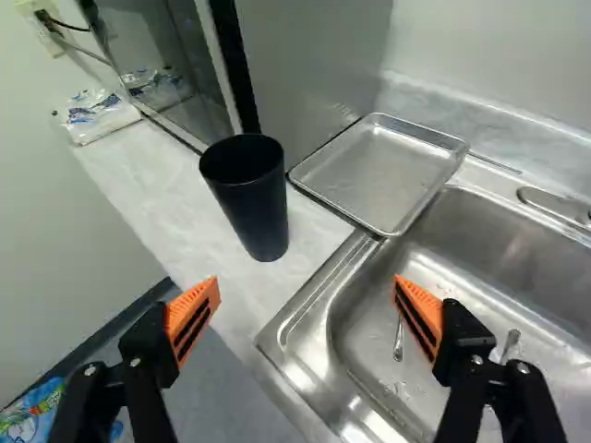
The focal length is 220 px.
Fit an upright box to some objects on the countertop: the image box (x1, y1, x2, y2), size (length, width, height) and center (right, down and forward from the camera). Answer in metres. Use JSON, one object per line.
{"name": "black cup", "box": [199, 134, 288, 262], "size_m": [0.091, 0.087, 0.172], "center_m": [-0.052, -0.018, 0.306]}

